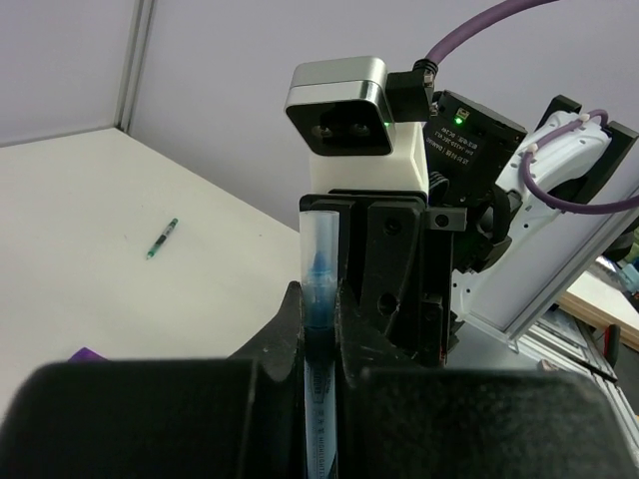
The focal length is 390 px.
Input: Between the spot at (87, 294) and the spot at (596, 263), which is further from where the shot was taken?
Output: The spot at (596, 263).
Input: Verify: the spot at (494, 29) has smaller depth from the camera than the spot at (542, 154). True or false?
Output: False.
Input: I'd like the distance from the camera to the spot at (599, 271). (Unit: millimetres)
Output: 1340mm.
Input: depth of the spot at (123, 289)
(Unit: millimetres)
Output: 523mm.
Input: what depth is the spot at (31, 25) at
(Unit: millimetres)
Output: 625mm.
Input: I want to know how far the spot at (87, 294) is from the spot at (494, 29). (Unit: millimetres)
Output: 749mm.
